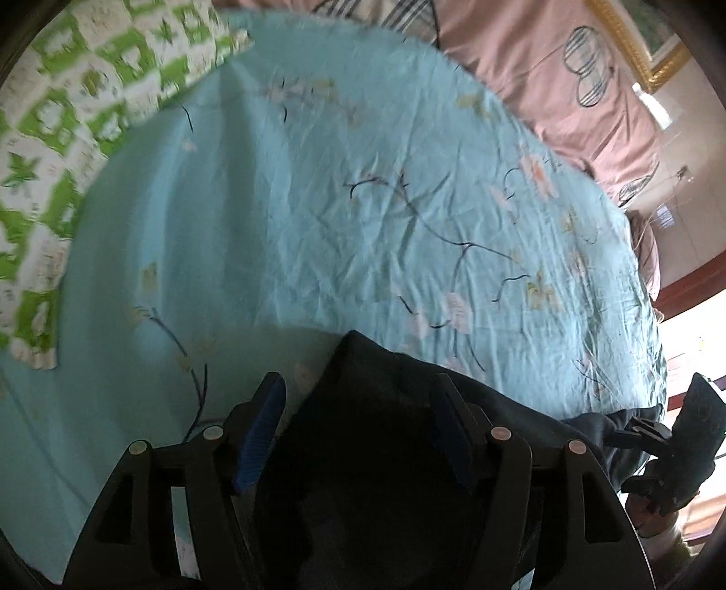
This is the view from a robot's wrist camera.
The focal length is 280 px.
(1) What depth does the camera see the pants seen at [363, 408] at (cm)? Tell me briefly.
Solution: Maybe 12.7cm.
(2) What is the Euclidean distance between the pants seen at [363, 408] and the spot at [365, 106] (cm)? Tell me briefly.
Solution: About 25.0cm apart.
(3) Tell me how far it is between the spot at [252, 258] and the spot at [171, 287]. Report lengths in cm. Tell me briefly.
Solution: Looks like 4.8cm.
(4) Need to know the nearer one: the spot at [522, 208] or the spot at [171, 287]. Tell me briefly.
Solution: It looks like the spot at [171, 287] is nearer.
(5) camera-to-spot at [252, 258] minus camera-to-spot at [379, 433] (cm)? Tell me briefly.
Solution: The spot at [252, 258] is farther by 2.1cm.
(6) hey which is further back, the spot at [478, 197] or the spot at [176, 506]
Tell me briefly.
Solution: It would be the spot at [478, 197].
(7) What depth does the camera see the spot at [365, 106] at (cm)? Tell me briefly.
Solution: Around 21.4cm.
